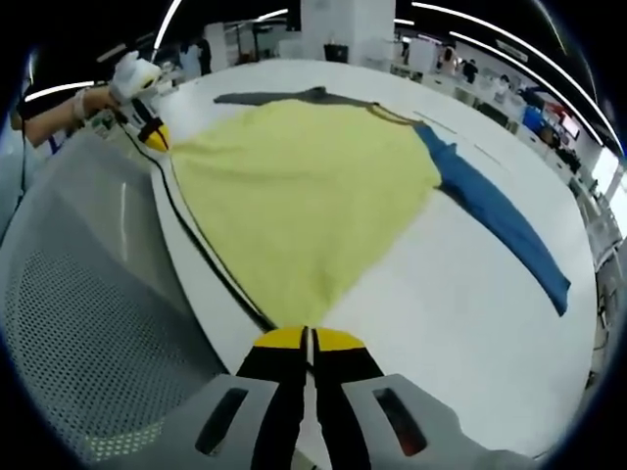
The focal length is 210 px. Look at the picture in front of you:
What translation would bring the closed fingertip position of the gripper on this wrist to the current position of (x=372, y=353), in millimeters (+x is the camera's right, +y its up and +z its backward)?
(32, -26, 6)

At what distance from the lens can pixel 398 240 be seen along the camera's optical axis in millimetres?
178

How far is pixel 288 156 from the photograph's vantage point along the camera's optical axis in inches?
10.07

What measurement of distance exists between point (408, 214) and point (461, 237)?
69mm

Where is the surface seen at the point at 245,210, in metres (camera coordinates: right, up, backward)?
(-0.065, 0.025, -0.200)

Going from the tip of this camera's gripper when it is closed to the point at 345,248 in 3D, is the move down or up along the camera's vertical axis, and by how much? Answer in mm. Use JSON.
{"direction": "up", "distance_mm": 45}

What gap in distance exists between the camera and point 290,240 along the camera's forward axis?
17.8 cm

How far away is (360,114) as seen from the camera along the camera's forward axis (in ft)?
1.170

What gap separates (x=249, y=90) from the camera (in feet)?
1.731

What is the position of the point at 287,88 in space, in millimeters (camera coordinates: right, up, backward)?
(-68, 442, -509)

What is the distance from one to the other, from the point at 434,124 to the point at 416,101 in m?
0.205

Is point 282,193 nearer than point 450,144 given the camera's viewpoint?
Yes

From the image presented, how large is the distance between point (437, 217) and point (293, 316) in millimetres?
178

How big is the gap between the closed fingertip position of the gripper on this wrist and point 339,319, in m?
0.014

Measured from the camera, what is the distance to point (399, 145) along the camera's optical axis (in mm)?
281

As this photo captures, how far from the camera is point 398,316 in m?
0.137

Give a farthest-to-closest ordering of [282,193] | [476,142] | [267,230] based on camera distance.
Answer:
[476,142] > [282,193] > [267,230]

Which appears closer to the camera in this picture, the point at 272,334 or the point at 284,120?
the point at 272,334

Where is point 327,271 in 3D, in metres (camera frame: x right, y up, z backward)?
(0.014, -0.028, -0.160)

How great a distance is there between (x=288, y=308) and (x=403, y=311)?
86 millimetres

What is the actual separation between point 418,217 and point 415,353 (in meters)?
0.134

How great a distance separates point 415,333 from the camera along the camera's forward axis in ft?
0.419

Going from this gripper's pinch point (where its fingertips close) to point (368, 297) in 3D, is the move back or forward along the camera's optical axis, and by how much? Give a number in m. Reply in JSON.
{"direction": "forward", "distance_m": 0.020}

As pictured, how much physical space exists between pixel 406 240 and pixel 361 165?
0.114m

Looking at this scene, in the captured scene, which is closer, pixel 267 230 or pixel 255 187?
pixel 267 230

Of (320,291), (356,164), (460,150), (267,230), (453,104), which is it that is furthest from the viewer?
(453,104)

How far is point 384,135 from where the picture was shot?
29.9 centimetres
